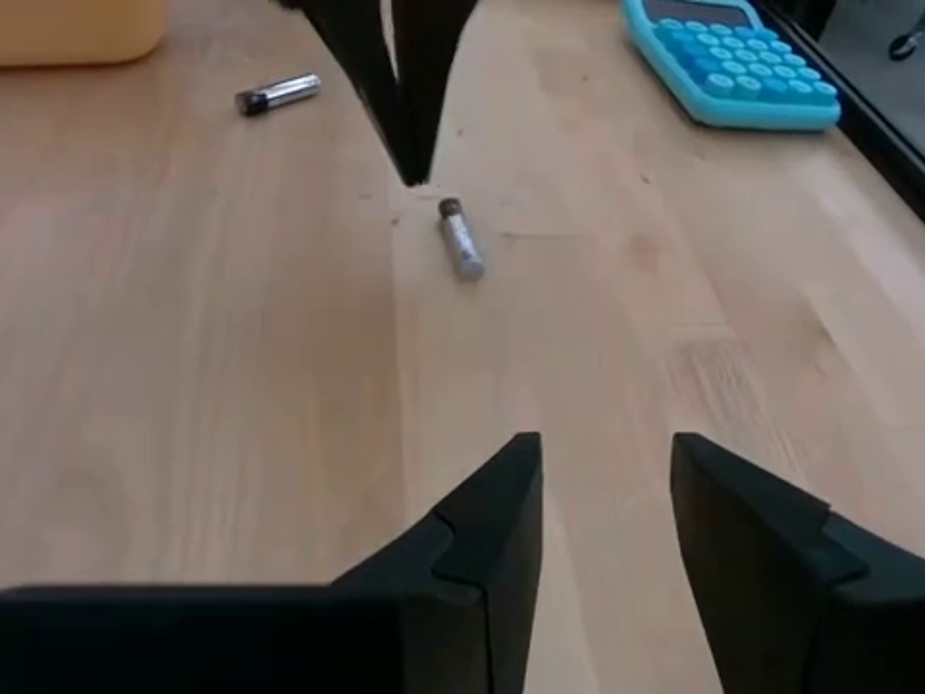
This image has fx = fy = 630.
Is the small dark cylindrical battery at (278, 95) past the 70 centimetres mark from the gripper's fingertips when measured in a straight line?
No.

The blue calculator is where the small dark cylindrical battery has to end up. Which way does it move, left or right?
Right.

